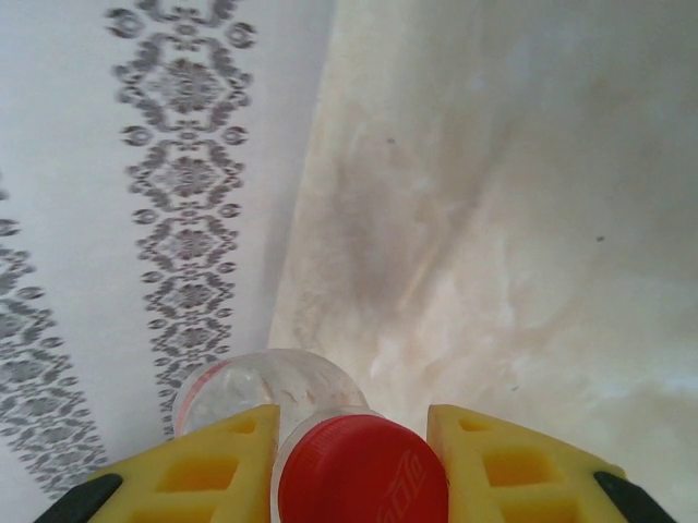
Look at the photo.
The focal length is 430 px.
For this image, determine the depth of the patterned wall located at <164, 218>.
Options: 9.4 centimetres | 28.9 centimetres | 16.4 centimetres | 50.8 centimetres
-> 28.9 centimetres
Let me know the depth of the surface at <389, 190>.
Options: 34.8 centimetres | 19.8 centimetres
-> 19.8 centimetres
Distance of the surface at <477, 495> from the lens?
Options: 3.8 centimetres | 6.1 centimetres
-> 6.1 centimetres
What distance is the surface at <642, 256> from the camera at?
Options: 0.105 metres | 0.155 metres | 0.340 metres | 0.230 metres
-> 0.105 metres
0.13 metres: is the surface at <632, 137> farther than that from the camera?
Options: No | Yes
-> No
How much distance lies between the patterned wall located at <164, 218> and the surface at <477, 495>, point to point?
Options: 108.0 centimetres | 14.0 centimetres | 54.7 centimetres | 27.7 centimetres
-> 27.7 centimetres
